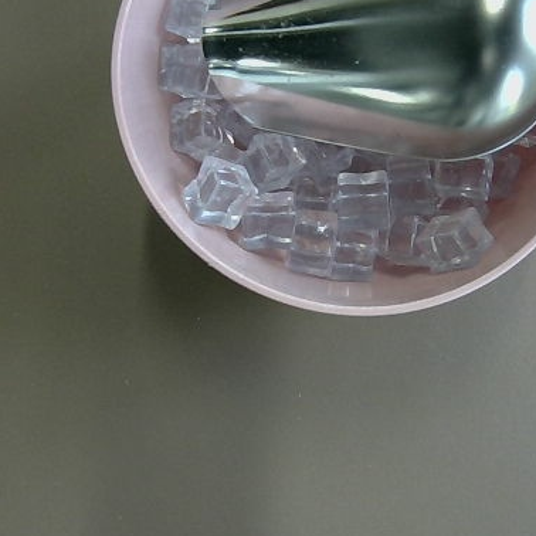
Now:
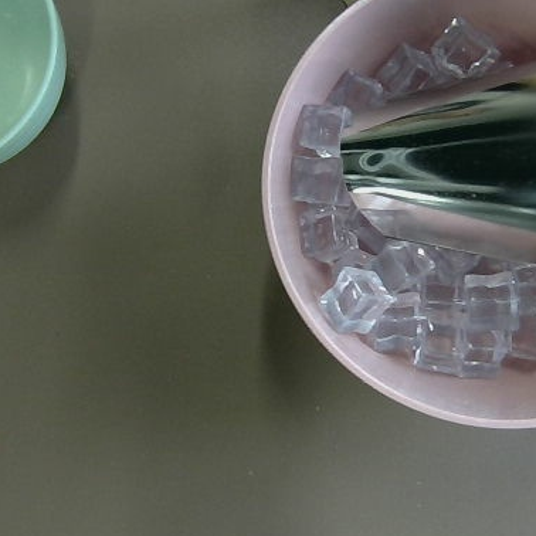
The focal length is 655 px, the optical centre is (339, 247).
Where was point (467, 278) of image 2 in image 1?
[340, 177]
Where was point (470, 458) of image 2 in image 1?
[354, 371]
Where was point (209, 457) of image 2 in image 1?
[86, 364]
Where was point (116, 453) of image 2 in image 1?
out of view
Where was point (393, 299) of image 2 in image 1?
[264, 196]
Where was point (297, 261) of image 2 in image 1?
[162, 155]
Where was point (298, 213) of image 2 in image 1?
[168, 106]
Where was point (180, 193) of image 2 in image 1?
[65, 95]
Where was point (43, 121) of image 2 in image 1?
out of view
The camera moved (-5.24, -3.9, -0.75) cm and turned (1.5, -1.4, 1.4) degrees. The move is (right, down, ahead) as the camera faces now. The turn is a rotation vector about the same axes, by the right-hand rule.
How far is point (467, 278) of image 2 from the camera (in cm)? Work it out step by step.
Same point in image 1: (340, 177)
Lens distortion: small
Corrected for the turn = (340, 177) rotated by (-1.5, 1.4, -1.4) degrees = (354, 194)
Disparity in x = 354 - 467 = -113 px
Pixels from centre = 354 - 339 = 15 px
Depth = (focal length × move right - pixels from centre × move ahead) / disparity = (655 × (-5.24) - 15 × (-0.75)) / (-113) = (-3432.2 - (-11.25)) / (-113) = -3420.95 / (-113) = 30.3 cm
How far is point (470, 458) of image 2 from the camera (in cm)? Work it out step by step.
Same point in image 1: (354, 371)
Lens distortion: small
Corrected for the turn = (354, 371) rotated by (-1.5, 1.4, -1.4) degrees = (373, 388)
Disparity in x = 373 - 470 = -97 px
Pixels from centre = 373 - 339 = 34 px
Depth = (focal length × move right - pixels from centre × move ahead) / disparity = (655 × (-5.24) - 34 × (-0.75)) / (-97) = (-3432.2 - (-25.5)) / (-97) = -3406.7 / (-97) = 35.1 cm
